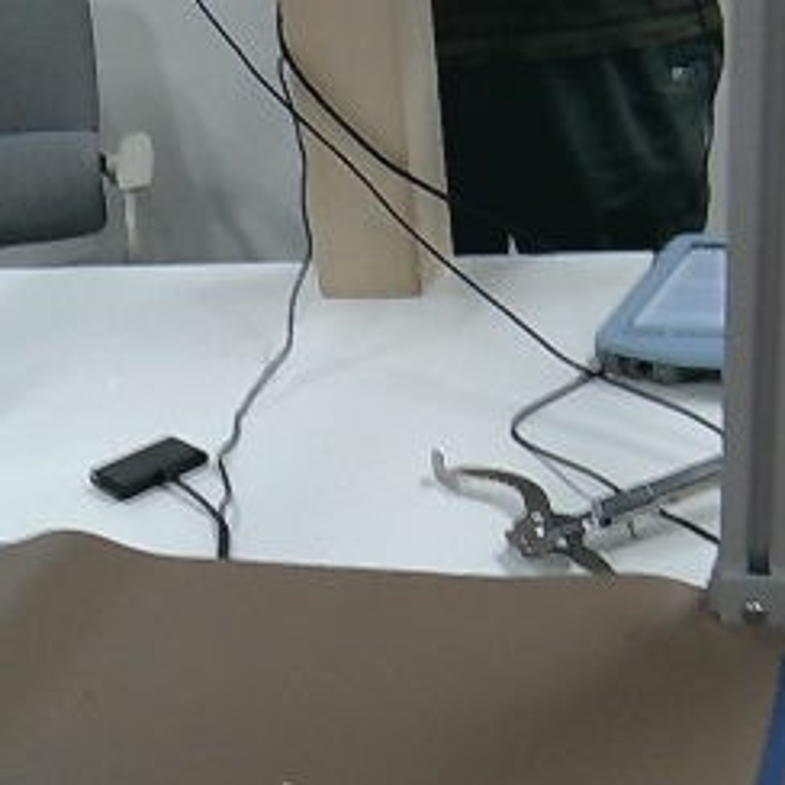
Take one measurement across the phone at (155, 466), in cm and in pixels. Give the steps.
Actual size ≈ 7.8 cm
Edge pixels: (98, 491), (198, 448)
Size in the image = √((198 − 98)² + (491 − 448)²) = 109 px
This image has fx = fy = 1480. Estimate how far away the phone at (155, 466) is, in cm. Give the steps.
Distance from the camera = focal length × actual size / size in the image = 1480 × 7.8 / 109 = 105.9 cm
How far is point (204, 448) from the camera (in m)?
1.069
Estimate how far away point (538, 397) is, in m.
1.048
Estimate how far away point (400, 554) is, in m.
0.898
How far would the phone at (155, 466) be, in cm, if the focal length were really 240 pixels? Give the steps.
Distance from the camera = focal length × actual size / size in the image = 240 × 7.8 / 109 = 17.2 cm
